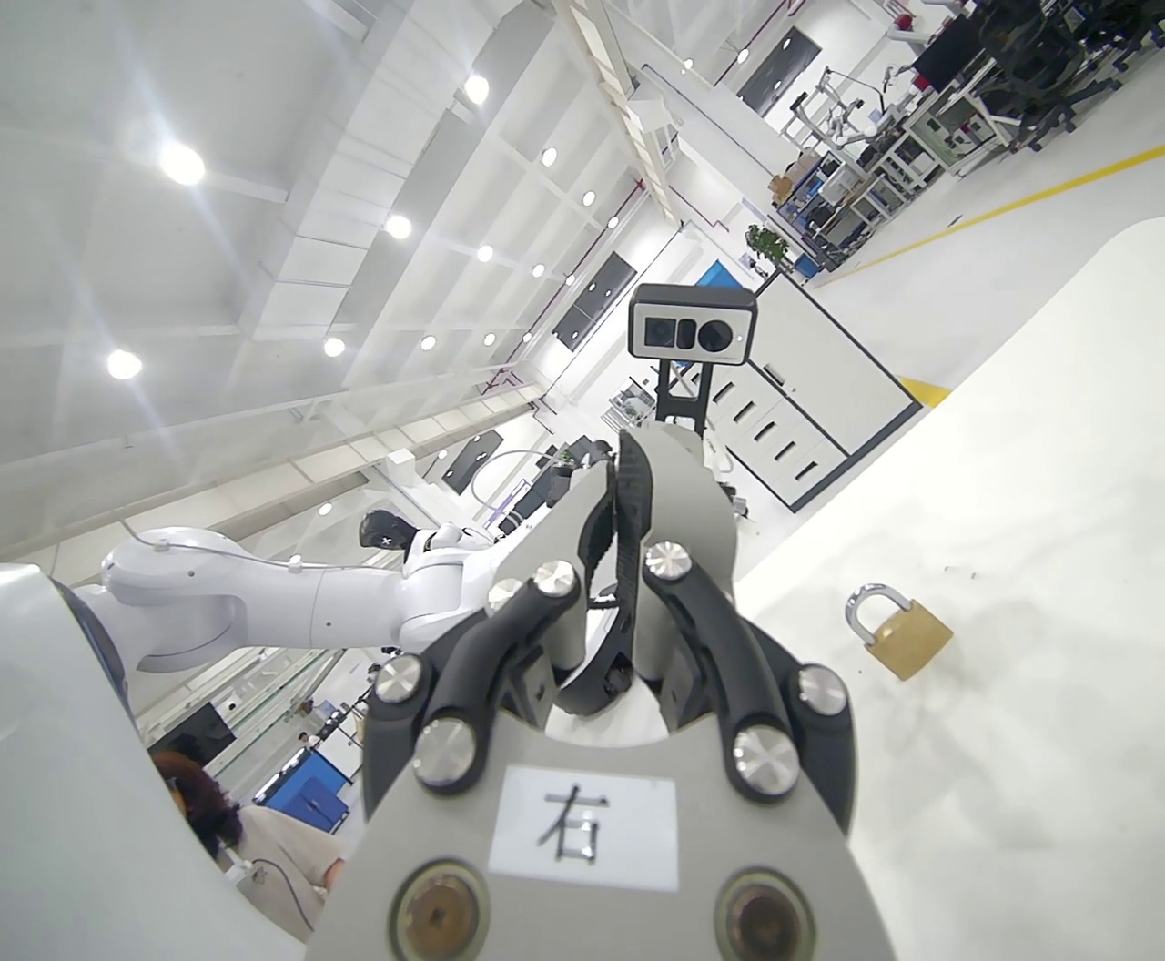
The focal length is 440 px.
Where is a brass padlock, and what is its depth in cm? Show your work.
Position in the image: (912, 635)
Opposite edges: (870, 651), (914, 601)
Size in pixels = √((914 - 870)² + (651 - 601)²) = 67 px
Actual size ≈ 4.2 cm
Distance = focal length × actual size / size in pixels = 440 × 4.2 / 67 = 27.6 cm
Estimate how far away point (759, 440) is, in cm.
207.0
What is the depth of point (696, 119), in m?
4.903
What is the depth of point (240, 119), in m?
2.613
